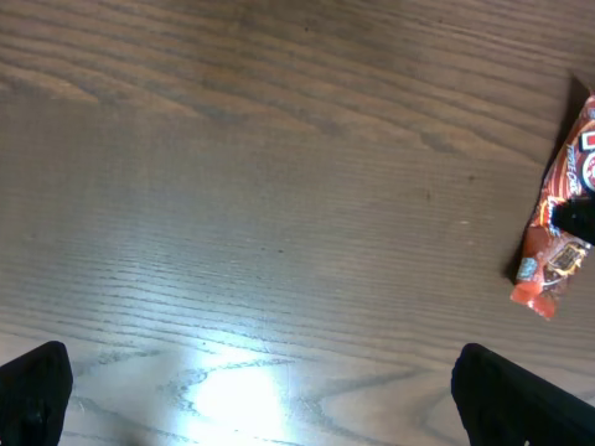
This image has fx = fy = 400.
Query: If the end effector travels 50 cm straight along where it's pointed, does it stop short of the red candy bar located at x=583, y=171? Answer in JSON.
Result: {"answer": false}
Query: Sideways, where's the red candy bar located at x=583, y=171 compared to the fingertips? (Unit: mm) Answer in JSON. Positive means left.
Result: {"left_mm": -253}
